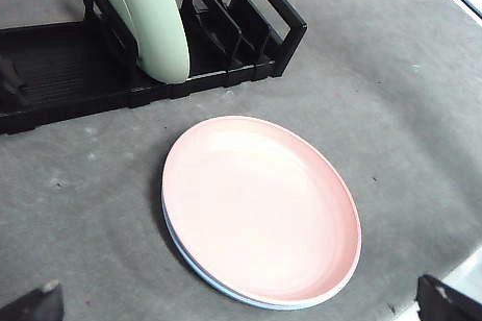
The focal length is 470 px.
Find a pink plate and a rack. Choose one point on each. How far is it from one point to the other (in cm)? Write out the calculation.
Pink plate: at (259, 204), depth: about 46.8 cm
Rack: at (35, 74), depth: about 46.6 cm
Offset in the image plane: about 25.5 cm
Depth offset = 46.8 - 46.6 = 0.2 cm
Straight-line distance = sqrt(offset in the image plane^2 + depth offset^2) = sqrt(25.5^2 + 0.2^2) = 25.5 cm
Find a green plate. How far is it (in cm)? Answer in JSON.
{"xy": [134, 1], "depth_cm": 37.8}
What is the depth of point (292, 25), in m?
0.558
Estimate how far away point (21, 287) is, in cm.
35.4
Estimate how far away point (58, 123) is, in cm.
45.0
